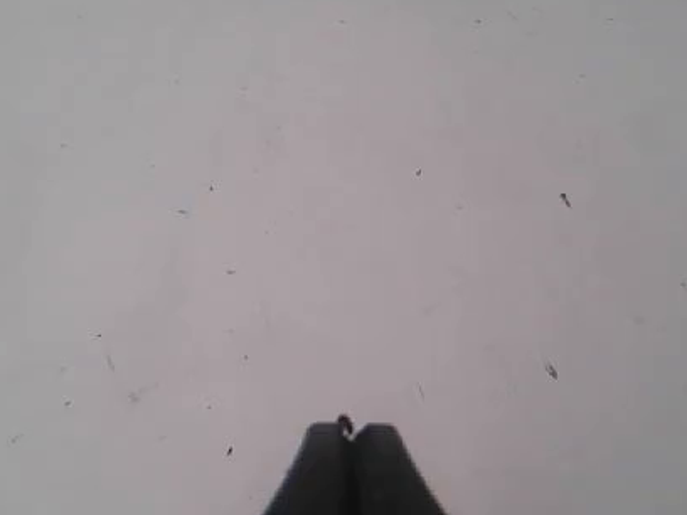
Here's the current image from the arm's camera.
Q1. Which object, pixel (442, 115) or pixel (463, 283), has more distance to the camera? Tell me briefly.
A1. My answer is pixel (442, 115).

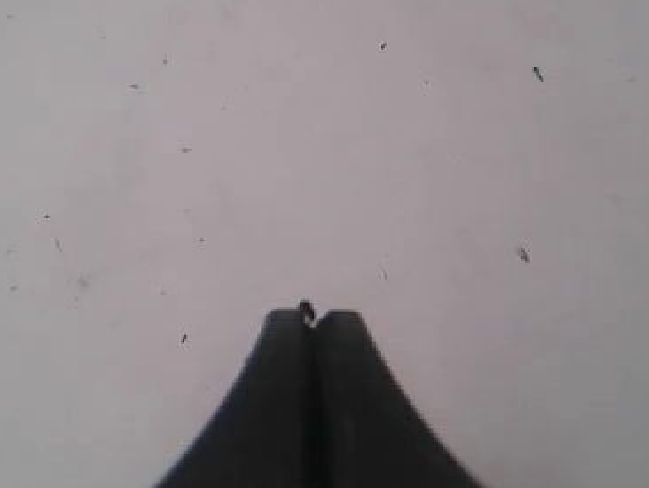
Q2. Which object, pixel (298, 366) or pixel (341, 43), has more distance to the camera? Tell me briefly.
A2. My answer is pixel (341, 43).

